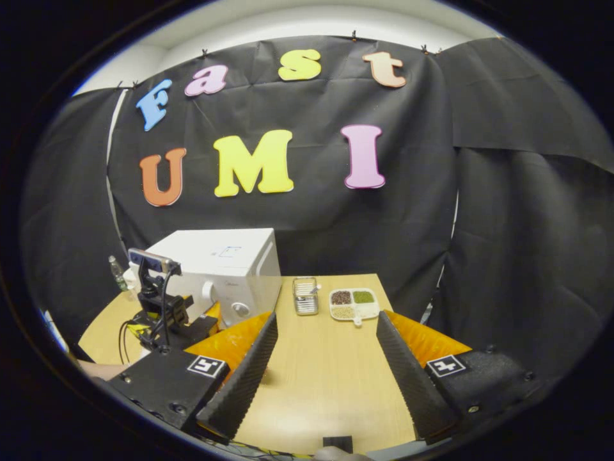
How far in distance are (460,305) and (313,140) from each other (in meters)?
1.029

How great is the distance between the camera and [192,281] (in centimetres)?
42.9

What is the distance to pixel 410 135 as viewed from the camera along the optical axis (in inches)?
27.20

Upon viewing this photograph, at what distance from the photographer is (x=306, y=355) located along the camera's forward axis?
0.435 meters

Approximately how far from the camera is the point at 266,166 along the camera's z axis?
2.705 feet

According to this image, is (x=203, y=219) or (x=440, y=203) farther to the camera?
(x=203, y=219)

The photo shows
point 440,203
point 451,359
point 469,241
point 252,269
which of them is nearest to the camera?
point 451,359

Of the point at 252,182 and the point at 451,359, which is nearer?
the point at 451,359

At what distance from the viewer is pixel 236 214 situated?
889 mm

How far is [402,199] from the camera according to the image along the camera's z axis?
30.65 inches

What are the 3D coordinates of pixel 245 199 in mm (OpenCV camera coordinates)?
(-275, -156, 872)

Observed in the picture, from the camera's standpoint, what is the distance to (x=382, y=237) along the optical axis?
0.838m

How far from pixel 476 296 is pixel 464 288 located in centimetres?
8.9

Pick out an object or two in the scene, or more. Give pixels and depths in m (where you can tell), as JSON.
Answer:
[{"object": "wooden bench", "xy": [325, 377], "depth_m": 0.359}, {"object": "small wire basket", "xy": [306, 296]}]

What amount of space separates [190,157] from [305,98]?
1.977ft

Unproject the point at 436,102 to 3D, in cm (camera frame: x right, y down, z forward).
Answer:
(55.3, -65.3, 59.2)

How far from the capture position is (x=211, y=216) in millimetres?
888

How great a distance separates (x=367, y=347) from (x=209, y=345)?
1.608ft
